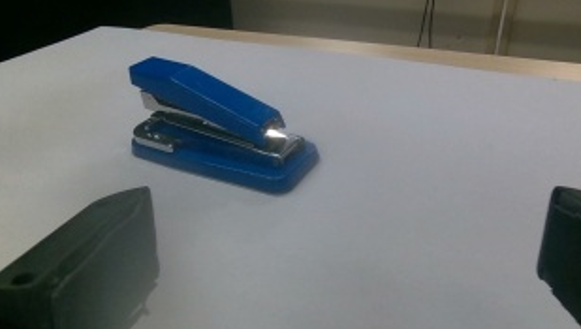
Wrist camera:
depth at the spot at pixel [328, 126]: 30.4 cm
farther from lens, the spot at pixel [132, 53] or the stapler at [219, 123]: The spot at pixel [132, 53]
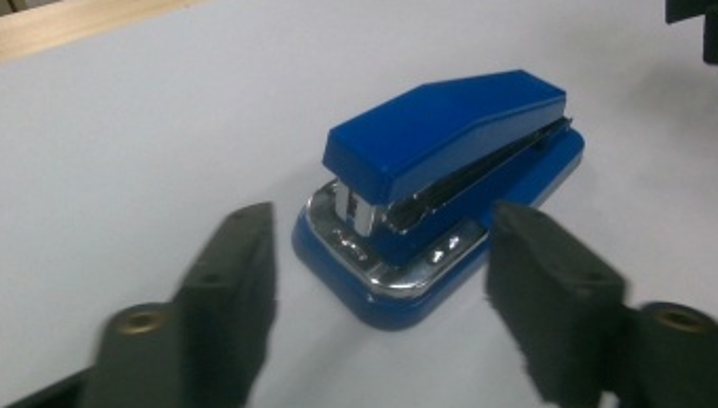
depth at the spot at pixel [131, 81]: 22.7 cm
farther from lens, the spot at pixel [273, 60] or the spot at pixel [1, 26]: The spot at pixel [1, 26]
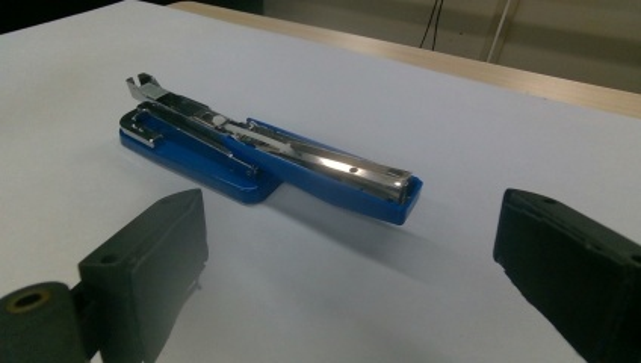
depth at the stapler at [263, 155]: 18.0 cm
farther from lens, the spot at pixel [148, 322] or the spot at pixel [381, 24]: The spot at pixel [381, 24]
